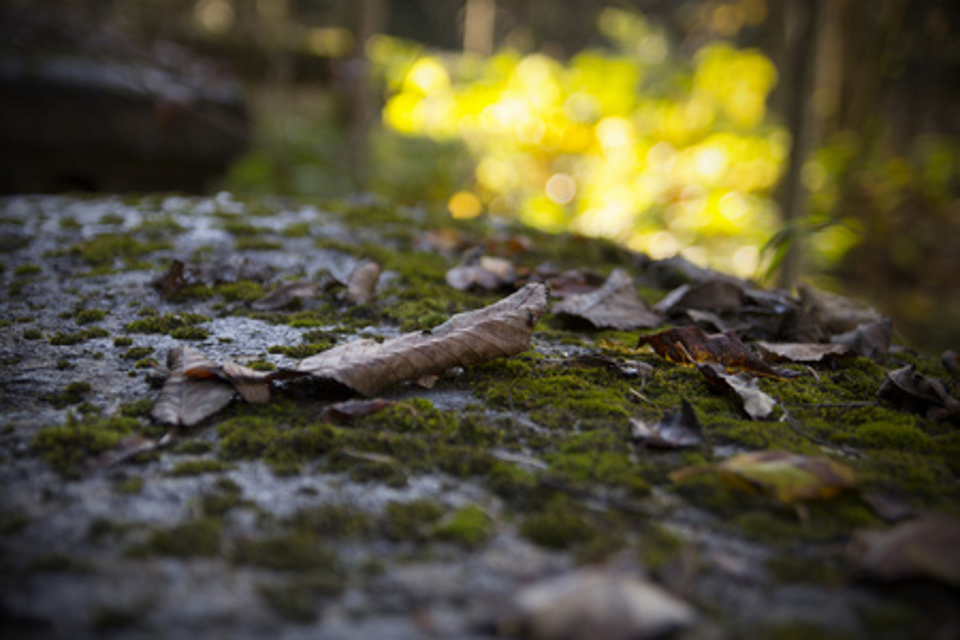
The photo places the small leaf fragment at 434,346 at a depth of 25.3 cm.
